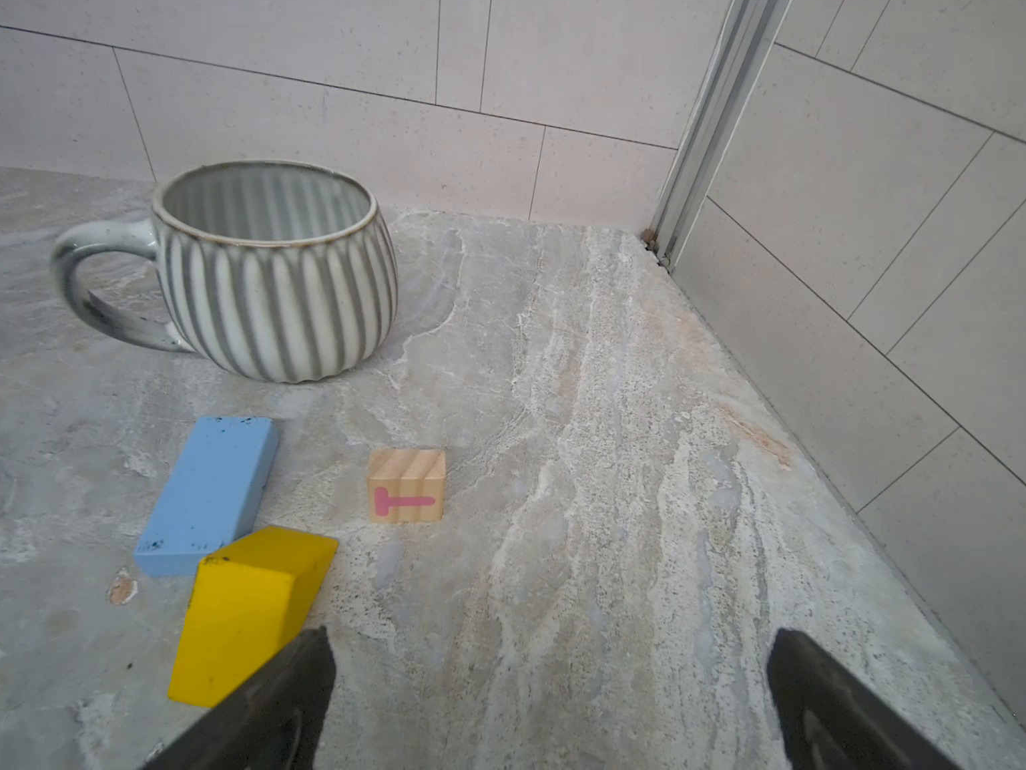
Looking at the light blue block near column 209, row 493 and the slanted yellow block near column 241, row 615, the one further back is the light blue block.
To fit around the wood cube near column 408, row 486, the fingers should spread 0.030 m.
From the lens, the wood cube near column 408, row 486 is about 0.180 m away.
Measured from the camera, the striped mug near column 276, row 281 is 0.182 m away.
